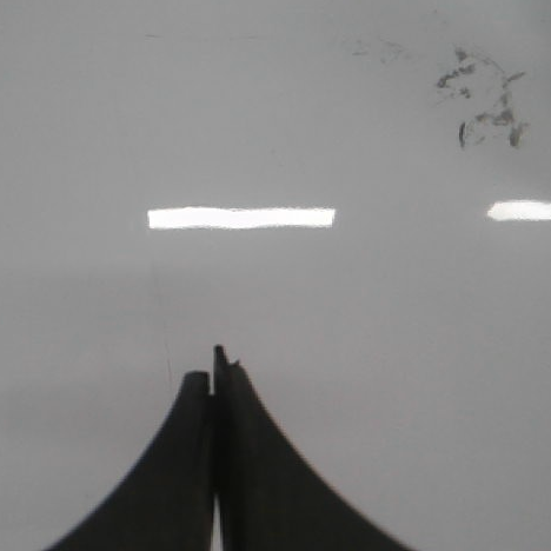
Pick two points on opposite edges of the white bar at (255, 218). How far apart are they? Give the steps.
Real size ≈ 10.9 cm
Edges: (148, 218), (333, 218)
Apparent size = 333 − 148 = 185 px
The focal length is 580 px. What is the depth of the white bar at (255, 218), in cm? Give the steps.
Distance = focal length × real size ÷ apparent size = 580 × 10.9 ÷ 185 = 34.2 cm
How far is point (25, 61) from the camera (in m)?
0.340
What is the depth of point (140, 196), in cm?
34.1
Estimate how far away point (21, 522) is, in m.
0.340
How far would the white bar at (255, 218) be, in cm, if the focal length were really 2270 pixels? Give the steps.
Distance = focal length × real size ÷ apparent size = 2270 × 10.9 ÷ 185 = 133.7 cm
